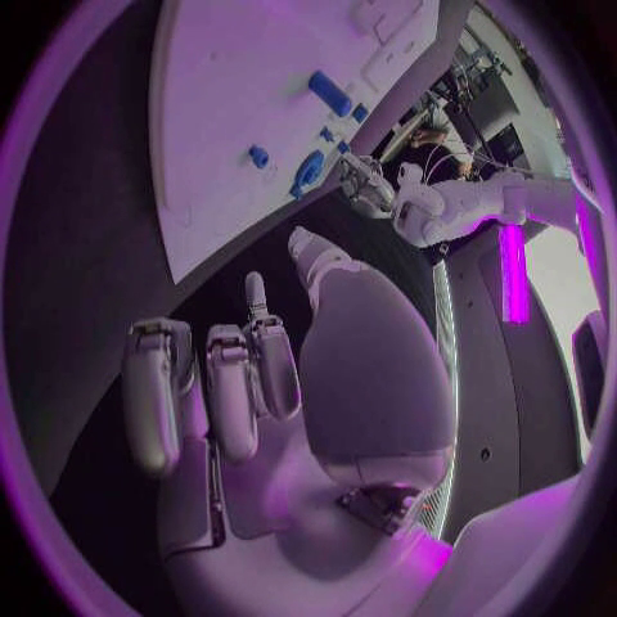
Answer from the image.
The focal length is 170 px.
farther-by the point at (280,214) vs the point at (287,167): 14.5 centimetres
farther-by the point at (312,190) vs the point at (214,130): 34.3 centimetres
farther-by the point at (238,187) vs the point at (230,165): 3.9 centimetres
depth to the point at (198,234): 15.8 centimetres
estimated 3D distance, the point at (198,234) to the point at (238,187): 5.9 centimetres
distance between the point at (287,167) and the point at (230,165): 11.7 centimetres
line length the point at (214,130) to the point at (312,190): 38.7 centimetres
